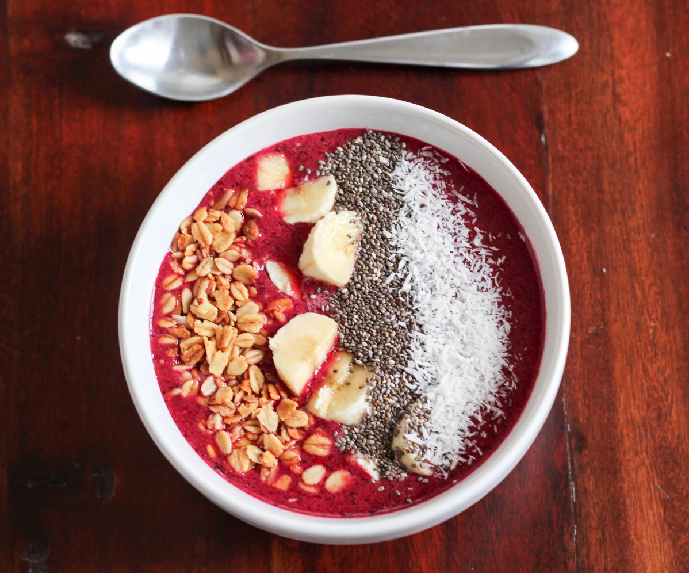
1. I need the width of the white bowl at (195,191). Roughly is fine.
141 millimetres.
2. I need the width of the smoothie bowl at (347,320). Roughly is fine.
145 millimetres.
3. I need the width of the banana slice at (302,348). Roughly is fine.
18 millimetres.
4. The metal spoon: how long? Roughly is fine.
168 millimetres.
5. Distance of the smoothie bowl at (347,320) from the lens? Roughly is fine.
318 millimetres.
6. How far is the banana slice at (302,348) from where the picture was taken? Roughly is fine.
312 millimetres.
